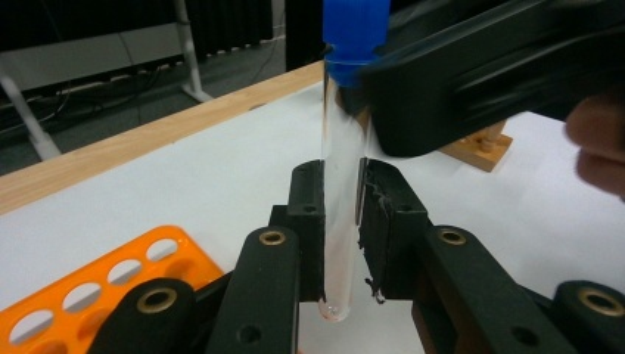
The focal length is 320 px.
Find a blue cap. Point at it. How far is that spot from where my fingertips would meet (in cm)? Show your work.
Where the fingertips would meet: at (339, 198), depth ≈ 11.4 cm
Blue cap: at (354, 18), depth ≈ 6.1 cm
Ahead = object depth - fingertip depth = 6.1 - 11.4 = -5.3 cm
Right of the fingertips ≈ -0.2 cm
Down from the fingertips ≈ -3.8 cm
Straight-line distance = √(ahead² + right² + down²) = √((-5.3)² + (-0.2)² + (-3.8)²) = 6.5 cm
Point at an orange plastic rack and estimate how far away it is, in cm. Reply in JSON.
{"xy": [65, 323], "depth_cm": 15.8}
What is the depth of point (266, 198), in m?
0.303
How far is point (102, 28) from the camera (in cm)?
161.6
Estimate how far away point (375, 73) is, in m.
0.064
